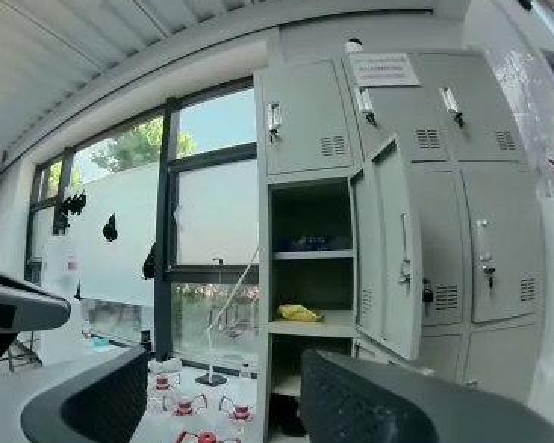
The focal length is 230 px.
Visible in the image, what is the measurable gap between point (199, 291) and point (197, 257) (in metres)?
0.238

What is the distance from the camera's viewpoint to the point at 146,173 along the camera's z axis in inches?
69.02

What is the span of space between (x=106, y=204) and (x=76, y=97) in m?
1.207

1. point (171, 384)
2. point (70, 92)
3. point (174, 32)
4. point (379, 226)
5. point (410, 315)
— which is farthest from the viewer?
point (70, 92)

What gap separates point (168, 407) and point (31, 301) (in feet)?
3.353

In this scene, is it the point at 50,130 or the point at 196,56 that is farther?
the point at 50,130

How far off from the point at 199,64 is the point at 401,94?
4.782 feet

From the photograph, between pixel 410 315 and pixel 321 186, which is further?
pixel 321 186

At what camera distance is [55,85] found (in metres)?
1.468

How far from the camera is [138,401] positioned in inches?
2.42

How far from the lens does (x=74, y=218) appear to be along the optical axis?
1892 mm

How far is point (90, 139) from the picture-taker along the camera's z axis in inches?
79.85

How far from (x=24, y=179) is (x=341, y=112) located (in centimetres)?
392.2

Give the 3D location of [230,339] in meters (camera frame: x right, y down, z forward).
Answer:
(-0.297, 0.817, 1.437)

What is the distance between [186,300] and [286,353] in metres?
0.884

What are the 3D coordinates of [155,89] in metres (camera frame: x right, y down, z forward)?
(-0.970, -1.144, 1.629)

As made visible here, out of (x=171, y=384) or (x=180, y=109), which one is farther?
(x=180, y=109)

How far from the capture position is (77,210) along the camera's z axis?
188.7 cm

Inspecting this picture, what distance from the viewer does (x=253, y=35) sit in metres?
1.378

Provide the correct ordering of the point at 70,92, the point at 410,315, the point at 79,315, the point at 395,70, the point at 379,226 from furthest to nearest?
1. the point at 70,92
2. the point at 79,315
3. the point at 395,70
4. the point at 379,226
5. the point at 410,315

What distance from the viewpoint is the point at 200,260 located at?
1497mm

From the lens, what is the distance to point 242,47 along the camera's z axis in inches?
54.89

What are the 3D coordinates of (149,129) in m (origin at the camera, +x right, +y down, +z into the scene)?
(-1.151, -0.894, 1.859)
